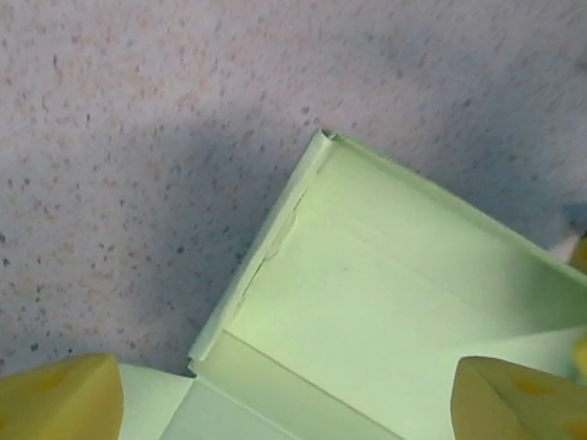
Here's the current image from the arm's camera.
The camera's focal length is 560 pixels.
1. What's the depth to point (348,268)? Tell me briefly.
It's roughly 222 millimetres from the lens.
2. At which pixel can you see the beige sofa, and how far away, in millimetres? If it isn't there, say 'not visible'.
not visible
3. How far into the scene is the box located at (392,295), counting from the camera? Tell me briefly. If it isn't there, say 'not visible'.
223 millimetres or so.
